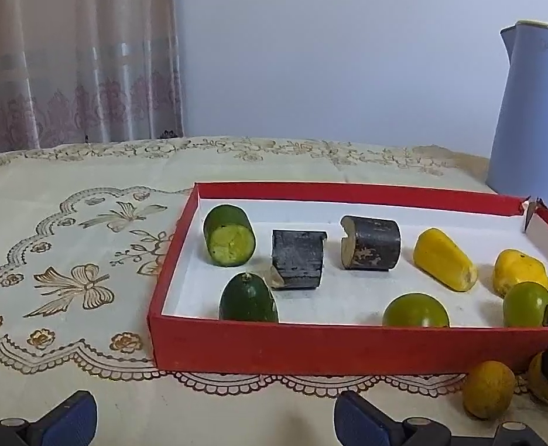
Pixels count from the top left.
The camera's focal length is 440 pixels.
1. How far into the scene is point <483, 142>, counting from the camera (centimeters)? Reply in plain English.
The distance between the lens and point <483, 142> is 119.1 centimeters.
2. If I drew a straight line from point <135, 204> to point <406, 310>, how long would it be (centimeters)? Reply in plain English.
Point <135, 204> and point <406, 310> sit about 28.4 centimeters from each other.
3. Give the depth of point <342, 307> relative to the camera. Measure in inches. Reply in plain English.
Seen from the camera, point <342, 307> lies at a depth of 10.0 inches.
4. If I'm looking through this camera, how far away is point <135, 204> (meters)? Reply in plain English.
Looking through the camera, point <135, 204> is about 0.404 meters away.
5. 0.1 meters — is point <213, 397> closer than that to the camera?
No.
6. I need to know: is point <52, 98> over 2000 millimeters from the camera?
No.
